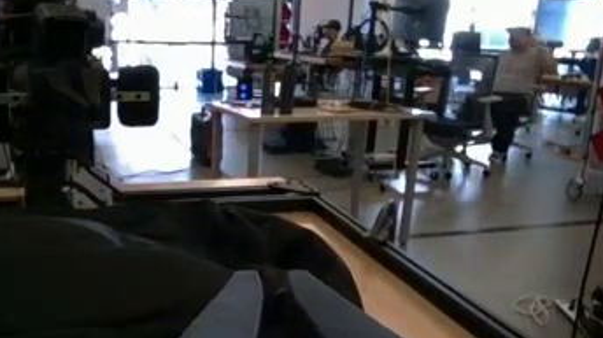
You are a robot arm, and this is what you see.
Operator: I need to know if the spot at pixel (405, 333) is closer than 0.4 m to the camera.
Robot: No.
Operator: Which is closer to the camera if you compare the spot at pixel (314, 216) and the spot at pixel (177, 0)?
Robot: The spot at pixel (314, 216).
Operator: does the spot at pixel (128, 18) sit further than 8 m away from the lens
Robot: No.
